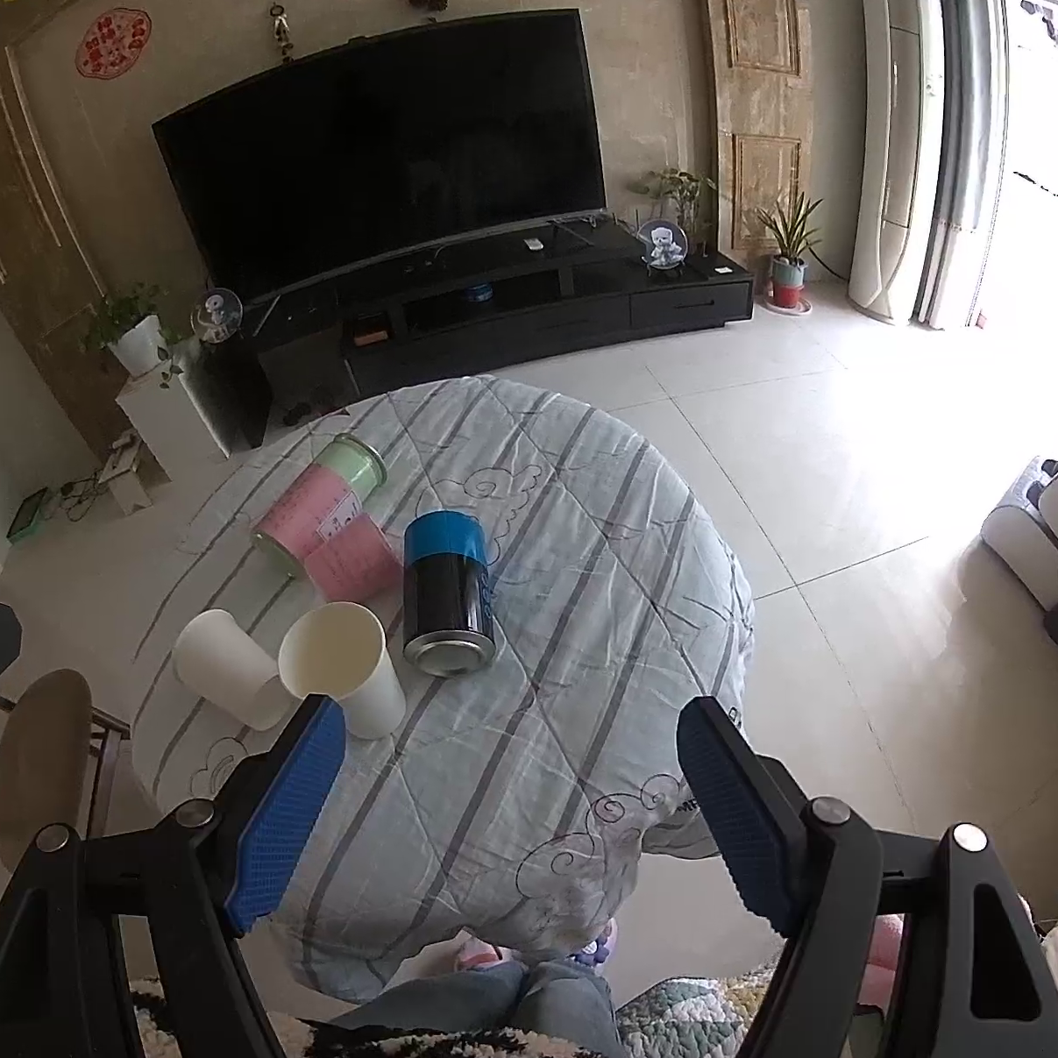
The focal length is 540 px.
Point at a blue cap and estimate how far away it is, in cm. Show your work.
Position in the image: (442, 532)
Opposite edges: (404, 539), (485, 536)
Apparent span = √((485 - 404)² + (539 - 536)²) = 81 px
True span ≈ 6.1 cm
Depth = focal length × true span / apparent span = 540 × 6.1 / 81 = 40.7 cm
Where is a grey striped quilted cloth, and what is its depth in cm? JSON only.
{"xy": [520, 790], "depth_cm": 33.2}
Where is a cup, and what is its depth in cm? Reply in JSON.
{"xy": [218, 663], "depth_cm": 36.0}
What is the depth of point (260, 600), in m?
0.47
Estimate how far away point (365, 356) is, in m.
1.71
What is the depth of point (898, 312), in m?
1.83
